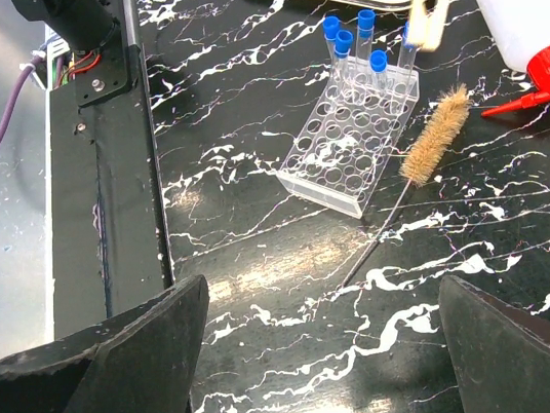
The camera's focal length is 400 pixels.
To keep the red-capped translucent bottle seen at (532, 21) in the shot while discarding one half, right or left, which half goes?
Left
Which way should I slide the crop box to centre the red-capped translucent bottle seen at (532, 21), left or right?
Right
